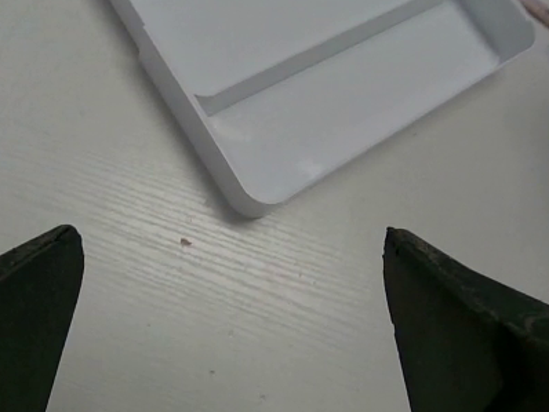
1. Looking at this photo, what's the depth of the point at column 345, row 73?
Around 40 cm.
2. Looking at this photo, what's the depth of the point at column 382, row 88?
Around 41 cm.
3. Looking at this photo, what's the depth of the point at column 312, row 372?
Around 34 cm.
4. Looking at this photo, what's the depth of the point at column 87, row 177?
Around 33 cm.
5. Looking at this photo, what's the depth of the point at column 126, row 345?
Around 32 cm.
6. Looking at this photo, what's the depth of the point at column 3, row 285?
Around 10 cm.
